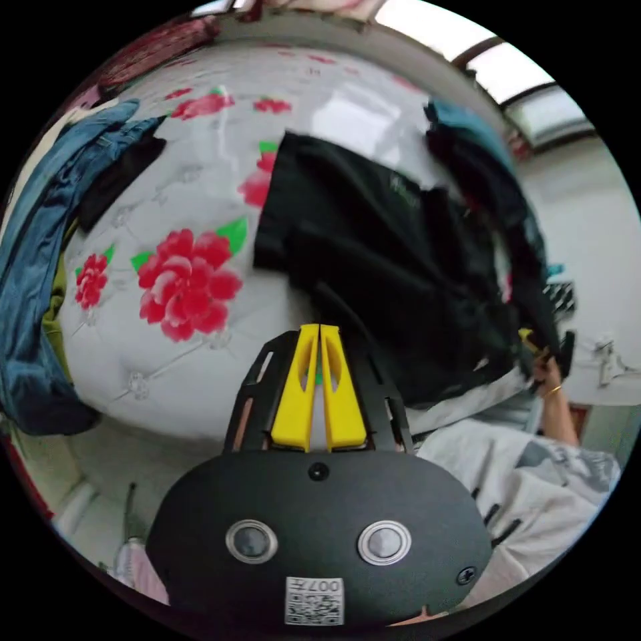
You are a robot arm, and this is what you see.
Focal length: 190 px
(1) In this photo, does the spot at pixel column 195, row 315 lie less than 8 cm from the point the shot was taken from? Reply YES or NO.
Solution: NO
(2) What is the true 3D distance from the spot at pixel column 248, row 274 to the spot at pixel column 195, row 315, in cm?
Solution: It comes to 7.2 cm.
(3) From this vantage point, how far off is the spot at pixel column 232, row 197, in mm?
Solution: Close to 184 mm.
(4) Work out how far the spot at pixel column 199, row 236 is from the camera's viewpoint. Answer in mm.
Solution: Depth: 173 mm.
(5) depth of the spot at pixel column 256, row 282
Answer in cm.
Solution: Roughly 19.6 cm.
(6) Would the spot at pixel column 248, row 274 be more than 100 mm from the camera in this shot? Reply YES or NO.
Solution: YES
